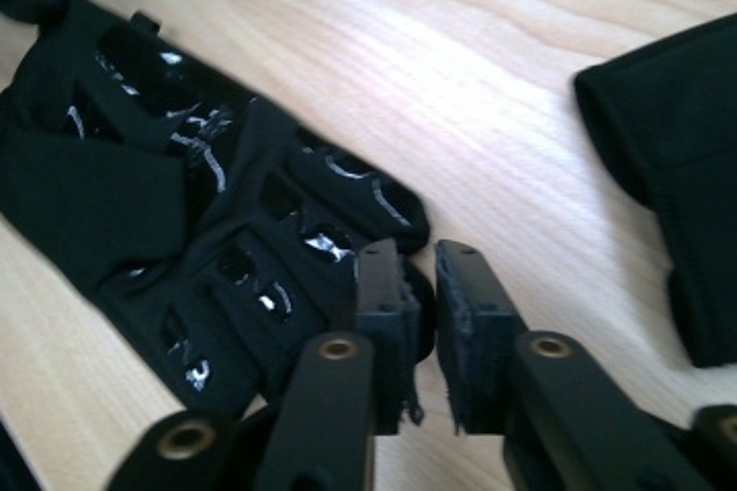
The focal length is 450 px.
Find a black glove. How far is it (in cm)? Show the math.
Location: (201, 215)
Opposite edges: (80, 291), (265, 100)
Apparent size = sqrt((265 - 80)^2 + (291 - 100)^2) = 266 px
Physical size ≈ 9.4 cm
Distance = focal length * physical size / apparent size = 450 * 9.4 / 266 = 15.9 cm
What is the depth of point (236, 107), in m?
0.158
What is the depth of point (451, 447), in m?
0.127
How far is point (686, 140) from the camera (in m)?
0.126
